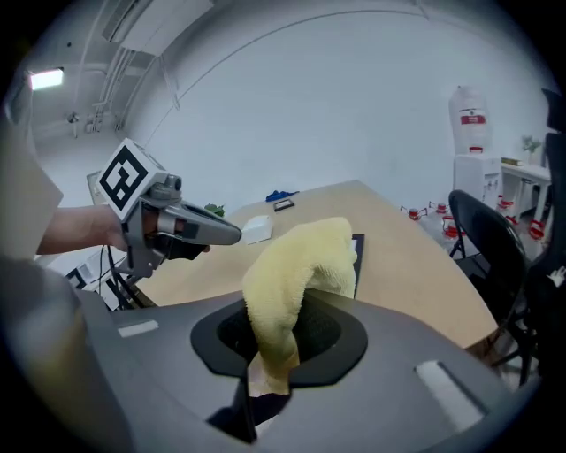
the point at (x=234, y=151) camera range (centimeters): 100.9
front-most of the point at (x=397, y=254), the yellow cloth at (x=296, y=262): yellow cloth at (x=296, y=262)
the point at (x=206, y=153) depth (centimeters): 106.4
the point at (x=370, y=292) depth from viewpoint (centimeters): 15.8
